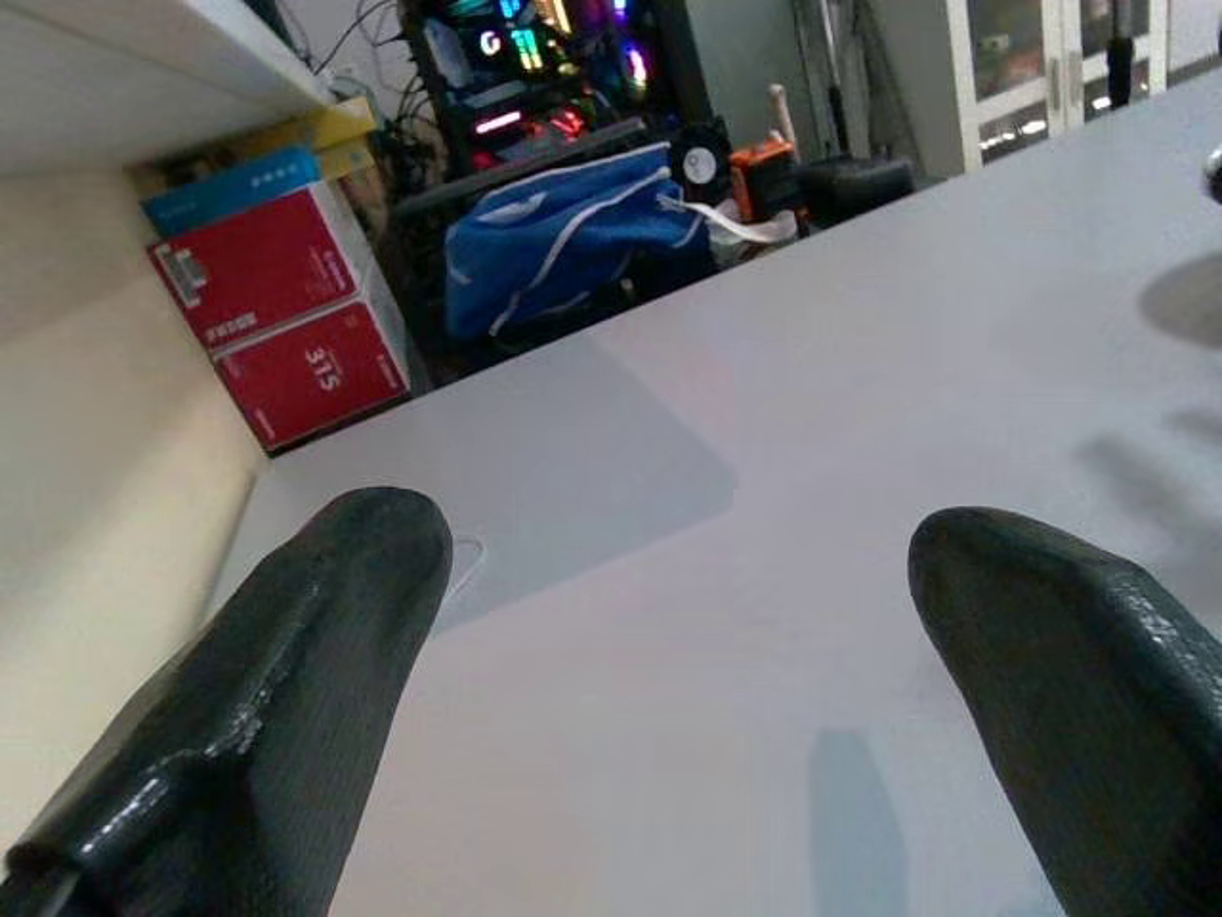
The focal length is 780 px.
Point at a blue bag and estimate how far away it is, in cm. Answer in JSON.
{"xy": [558, 234], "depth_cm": 79.0}
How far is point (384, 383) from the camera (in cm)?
76.7
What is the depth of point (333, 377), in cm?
75.1
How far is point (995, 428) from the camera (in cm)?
37.7
